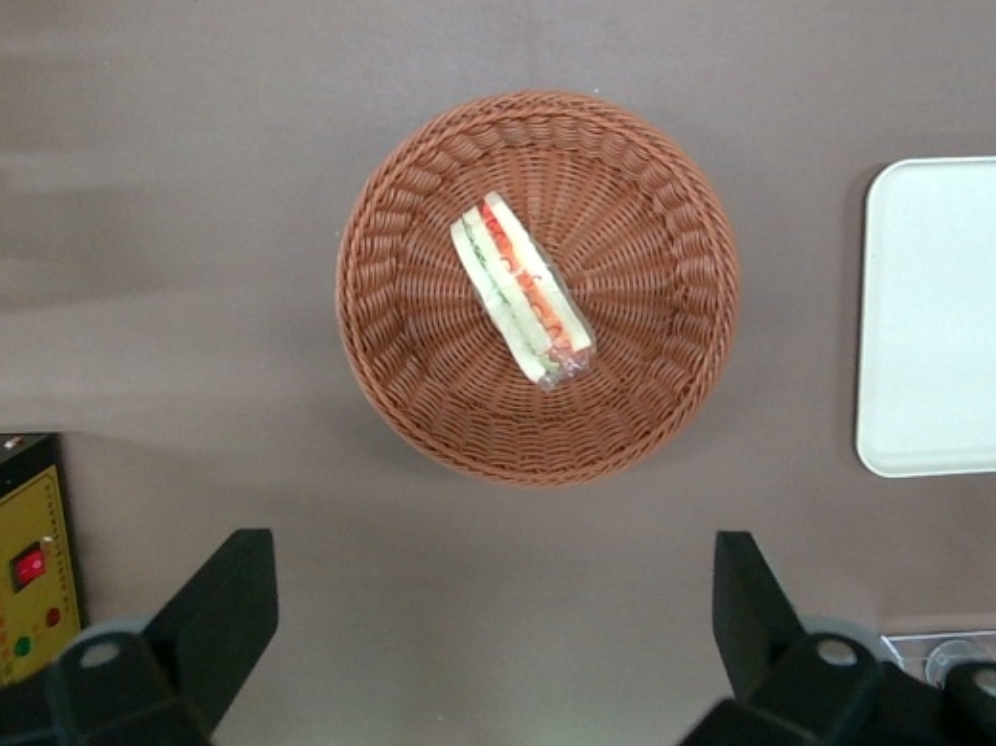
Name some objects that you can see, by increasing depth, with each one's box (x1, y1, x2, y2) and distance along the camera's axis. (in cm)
- wrapped sandwich: [451, 192, 595, 389]; 50.3 cm
- brown wicker basket: [338, 92, 739, 485]; 57.9 cm

